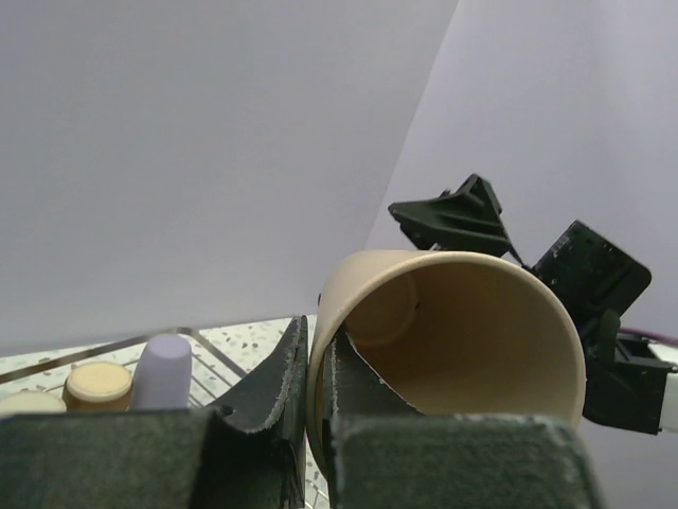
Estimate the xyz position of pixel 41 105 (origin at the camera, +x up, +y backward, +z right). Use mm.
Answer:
(184, -492, -367)

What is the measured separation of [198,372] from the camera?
689mm

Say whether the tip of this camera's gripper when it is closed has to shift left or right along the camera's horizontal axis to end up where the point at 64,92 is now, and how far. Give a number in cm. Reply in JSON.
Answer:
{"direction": "left", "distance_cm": 33.8}

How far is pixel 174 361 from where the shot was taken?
503 millimetres

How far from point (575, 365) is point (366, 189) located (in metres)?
0.845

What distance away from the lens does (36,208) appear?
21.11 inches

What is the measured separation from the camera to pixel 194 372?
68.6cm

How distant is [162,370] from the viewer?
0.500 m

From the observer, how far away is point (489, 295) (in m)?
0.162

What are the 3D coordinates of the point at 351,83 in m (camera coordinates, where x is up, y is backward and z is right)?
(0.332, -0.783, 0.010)

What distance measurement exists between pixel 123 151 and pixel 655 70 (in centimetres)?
79.8

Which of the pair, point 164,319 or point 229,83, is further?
point 164,319

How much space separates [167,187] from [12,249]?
0.711 feet

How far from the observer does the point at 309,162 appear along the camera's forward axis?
31.73 inches

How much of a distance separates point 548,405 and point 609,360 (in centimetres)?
22.8

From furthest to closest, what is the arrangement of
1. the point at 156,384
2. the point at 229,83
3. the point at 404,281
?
the point at 229,83 > the point at 156,384 > the point at 404,281

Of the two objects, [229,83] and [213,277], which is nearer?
[229,83]

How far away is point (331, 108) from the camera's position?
2.561ft

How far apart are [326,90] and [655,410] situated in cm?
66.9

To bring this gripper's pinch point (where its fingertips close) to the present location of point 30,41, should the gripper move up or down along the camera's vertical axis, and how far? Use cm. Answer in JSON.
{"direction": "up", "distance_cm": 26.7}

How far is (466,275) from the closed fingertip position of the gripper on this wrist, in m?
0.066

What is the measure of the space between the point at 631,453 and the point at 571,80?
83.3cm

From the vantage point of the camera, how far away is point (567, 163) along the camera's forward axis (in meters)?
0.715

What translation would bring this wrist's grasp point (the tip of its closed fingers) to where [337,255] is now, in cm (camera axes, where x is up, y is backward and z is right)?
(3.1, -84.1, -1.2)

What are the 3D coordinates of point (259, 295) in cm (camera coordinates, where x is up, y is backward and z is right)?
(-7.9, -87.7, -18.4)

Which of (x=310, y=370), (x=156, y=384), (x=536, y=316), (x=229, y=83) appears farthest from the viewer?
(x=229, y=83)
